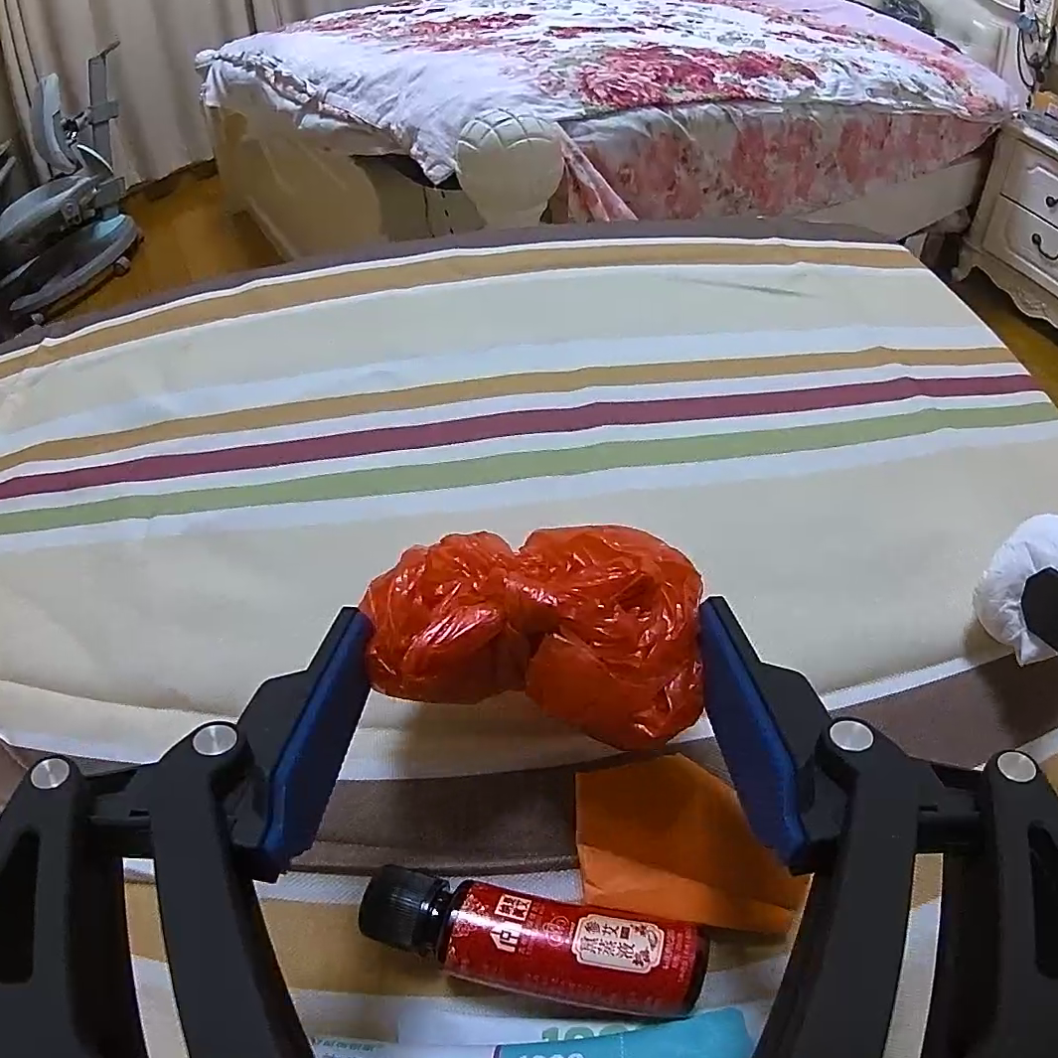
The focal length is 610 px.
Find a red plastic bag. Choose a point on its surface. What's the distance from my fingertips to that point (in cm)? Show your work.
Where the fingertips would meet: pixel (529, 624), depth ≈ 13.1 cm
Red plastic bag: pixel (585, 620), depth ≈ 10.5 cm
Forward = object depth - fingertip depth = 10.5 - 13.1 = -2.6 cm
Right of the fingertips ≈ 1.0 cm
Down from the fingertips ≈ -0.7 cm
Straight-line distance = sqrt(forward^2 + right^2 + down^2) = sqrt((-2.6)^2 + 1.0^2 + (-0.7)^2) = 2.9 cm
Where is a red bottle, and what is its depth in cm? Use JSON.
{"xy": [486, 934], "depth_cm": 9.3}
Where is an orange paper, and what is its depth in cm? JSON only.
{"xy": [669, 843], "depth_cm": 11.1}
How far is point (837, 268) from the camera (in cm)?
28.5
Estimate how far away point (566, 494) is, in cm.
19.3
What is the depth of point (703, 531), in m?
0.181
